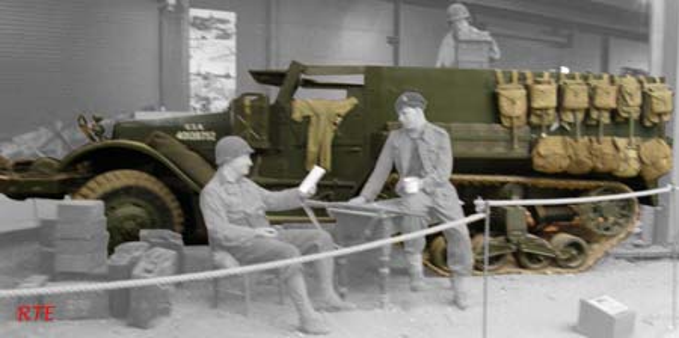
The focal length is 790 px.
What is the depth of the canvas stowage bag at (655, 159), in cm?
710.5
